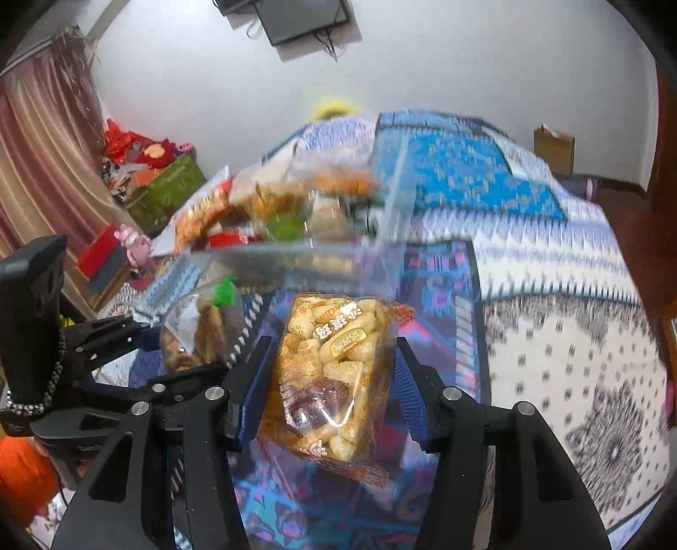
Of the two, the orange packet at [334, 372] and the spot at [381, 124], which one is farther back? spot at [381, 124]
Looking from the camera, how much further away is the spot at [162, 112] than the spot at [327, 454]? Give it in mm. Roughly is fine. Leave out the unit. 1127
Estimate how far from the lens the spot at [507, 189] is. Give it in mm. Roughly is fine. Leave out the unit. 254
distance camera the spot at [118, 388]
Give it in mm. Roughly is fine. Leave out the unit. 100
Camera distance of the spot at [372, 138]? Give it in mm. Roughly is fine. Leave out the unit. 414
